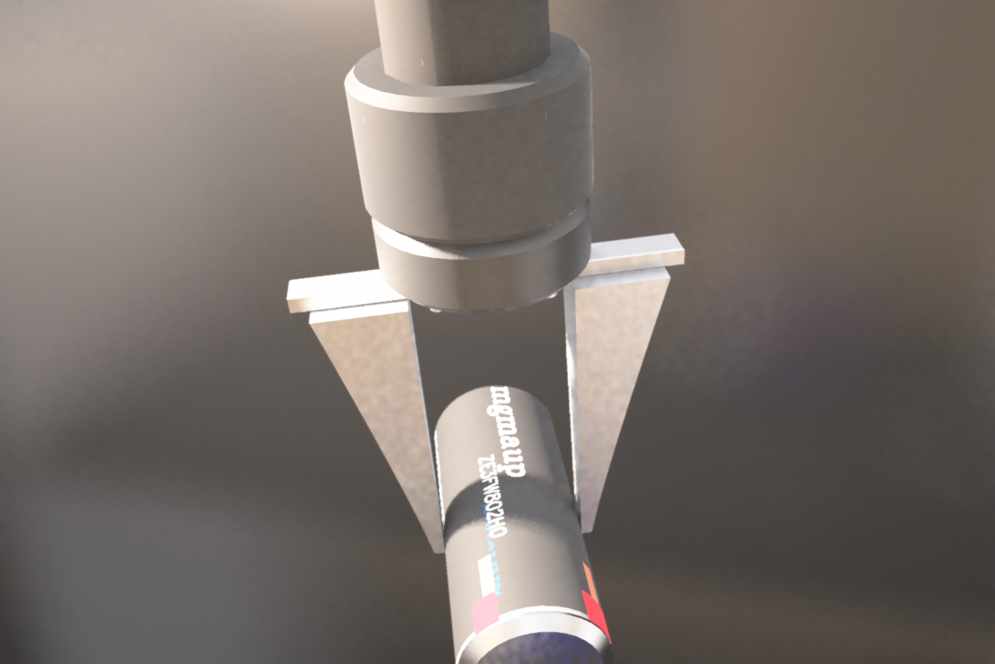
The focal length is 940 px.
Input: Judge whether the can at (514,536) lies more than 26 inches away from the camera. (Y/N)
Output: N
Input: Depth reading at the spot at pixel (87,138)?
Output: 22.7 inches
Input: Could you check which is nearer to the camera, the spot at pixel (502,421) or the spot at pixel (698,623)?
Output: the spot at pixel (502,421)
Input: What's the 3D distance the spot at pixel (502,421) to the can at (514,536)?
Output: 2.6 inches
Input: Straight-line distance, the spot at pixel (750,124) to the spot at pixel (563,396)?
Output: 7.8 inches
Input: Estimate how far from the lens the spot at pixel (563,396) is.
Output: 23.0 inches
